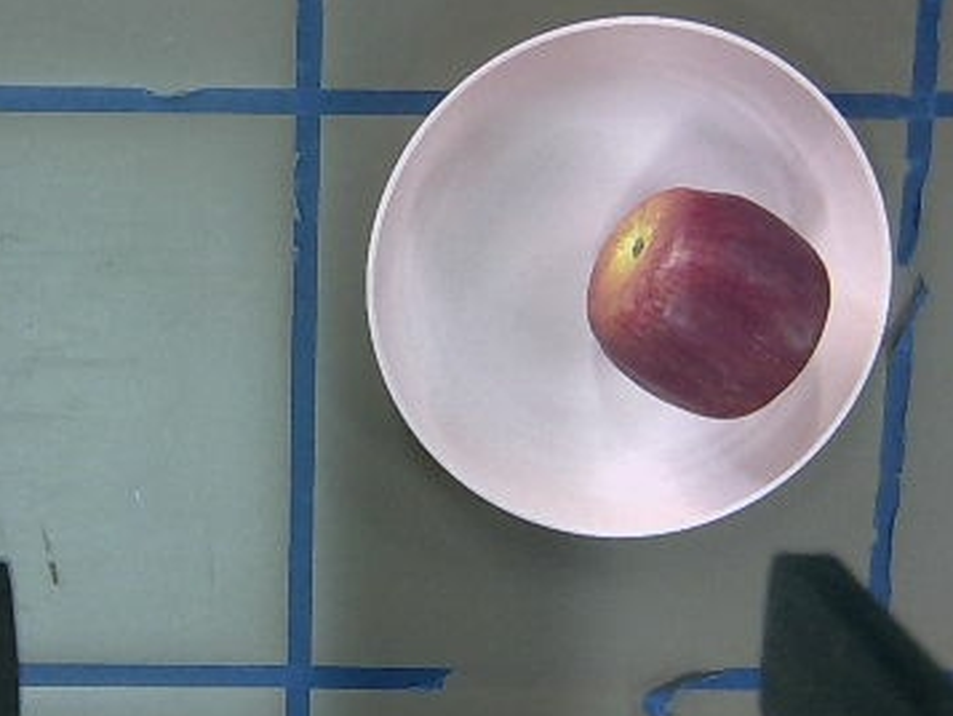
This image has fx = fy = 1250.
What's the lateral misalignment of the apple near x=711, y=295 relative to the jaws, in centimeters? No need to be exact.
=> About 12 cm to the right.
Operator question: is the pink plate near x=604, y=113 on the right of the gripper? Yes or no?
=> Yes.
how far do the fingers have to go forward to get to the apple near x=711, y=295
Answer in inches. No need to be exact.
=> That'd be 10 in.
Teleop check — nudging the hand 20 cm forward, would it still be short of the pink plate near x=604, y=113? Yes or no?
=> Yes.
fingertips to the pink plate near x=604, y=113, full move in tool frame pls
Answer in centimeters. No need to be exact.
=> Go 10 cm to the right, 4 cm up and 34 cm forward.
